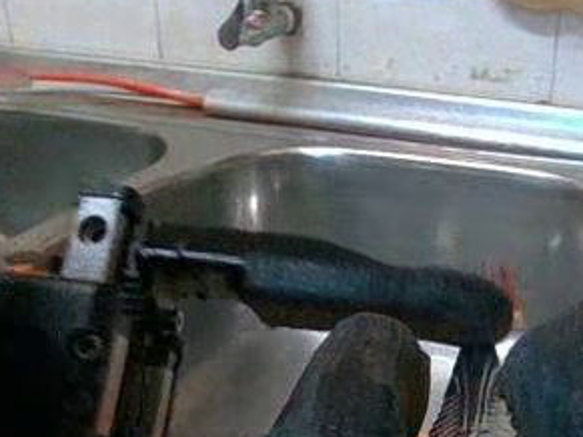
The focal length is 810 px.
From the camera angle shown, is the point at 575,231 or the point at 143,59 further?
the point at 143,59

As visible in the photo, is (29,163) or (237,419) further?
(29,163)

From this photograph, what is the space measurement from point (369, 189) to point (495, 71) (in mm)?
144

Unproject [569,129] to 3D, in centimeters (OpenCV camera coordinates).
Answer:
(21.3, -6.9, 59.9)

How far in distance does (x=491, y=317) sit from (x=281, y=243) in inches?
1.96

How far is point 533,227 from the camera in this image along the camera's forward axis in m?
0.56

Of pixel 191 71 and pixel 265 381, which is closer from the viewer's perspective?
pixel 265 381

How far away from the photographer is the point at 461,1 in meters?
0.64

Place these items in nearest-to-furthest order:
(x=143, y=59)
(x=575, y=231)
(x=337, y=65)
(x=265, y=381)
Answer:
(x=575, y=231) < (x=265, y=381) < (x=337, y=65) < (x=143, y=59)

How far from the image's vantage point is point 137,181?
59.7cm

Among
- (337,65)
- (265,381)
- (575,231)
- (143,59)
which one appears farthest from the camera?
(143,59)

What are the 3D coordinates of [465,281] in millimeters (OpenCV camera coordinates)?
(39, 14, 177)

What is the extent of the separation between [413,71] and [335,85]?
0.07m

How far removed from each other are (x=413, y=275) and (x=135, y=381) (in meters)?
0.07

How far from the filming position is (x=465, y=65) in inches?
25.68

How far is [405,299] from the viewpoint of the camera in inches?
6.85

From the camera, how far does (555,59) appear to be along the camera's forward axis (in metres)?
0.61

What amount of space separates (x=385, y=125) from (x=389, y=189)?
0.237 ft

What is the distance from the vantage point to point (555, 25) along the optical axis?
60.5 cm

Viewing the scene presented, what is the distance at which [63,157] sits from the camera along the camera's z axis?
74.3 cm

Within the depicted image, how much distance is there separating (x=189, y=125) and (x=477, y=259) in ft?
0.90

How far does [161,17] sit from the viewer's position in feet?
2.58

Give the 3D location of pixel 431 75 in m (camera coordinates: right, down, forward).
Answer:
(0.118, -0.119, 0.670)
